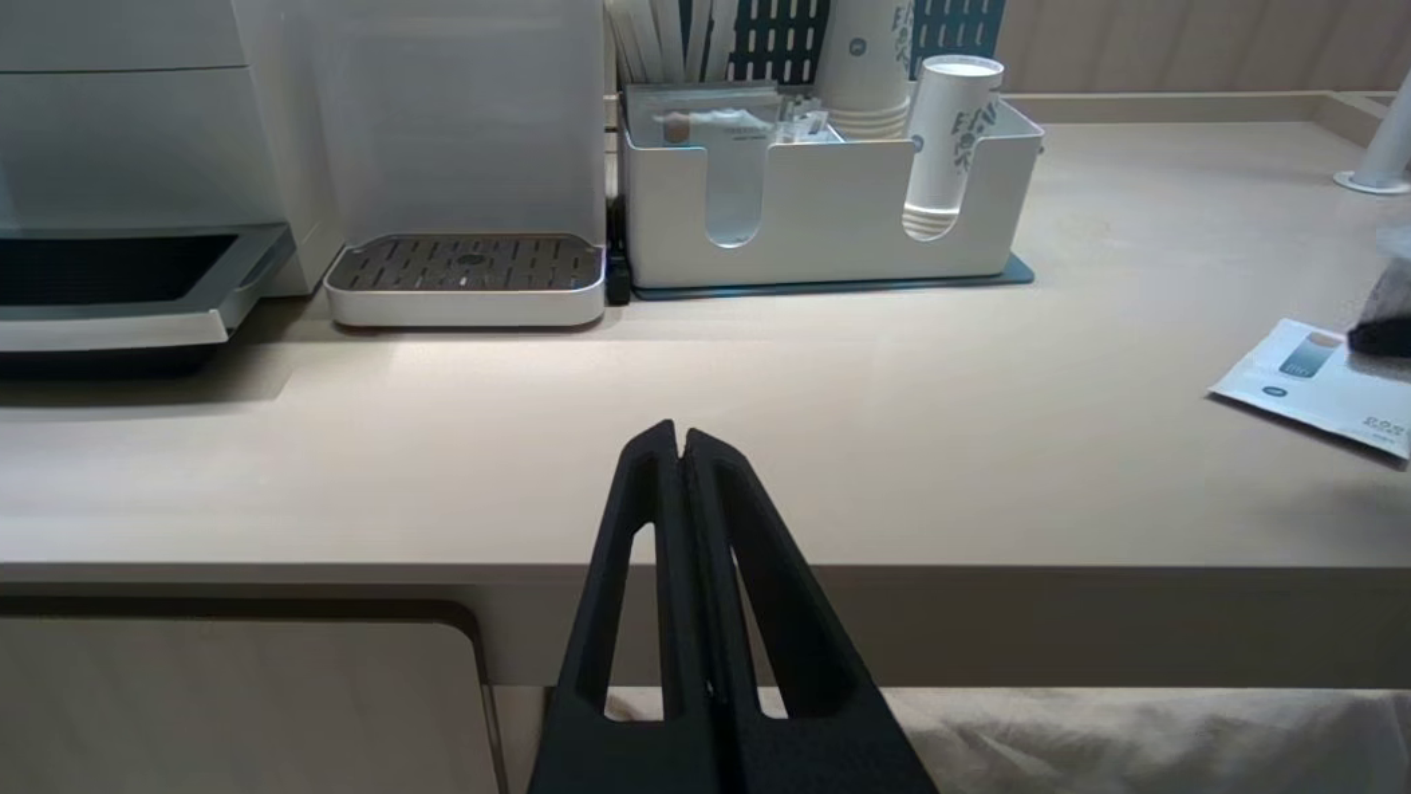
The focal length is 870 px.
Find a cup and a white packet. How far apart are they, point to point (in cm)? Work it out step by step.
Cup: at (953, 118), depth ~ 57.2 cm
White packet: at (1363, 397), depth ~ 50.0 cm
Difference in the image plane ~ 28.4 cm
Depth difference = 57.2 - 50.0 = 7.2 cm
Distance = sqrt(difference in the image plane**2 + depth difference**2) = sqrt(28.4**2 + 7.2**2) = 29.3 cm
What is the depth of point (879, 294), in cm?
62.3
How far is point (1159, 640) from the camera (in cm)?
43.3
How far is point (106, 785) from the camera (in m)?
0.538
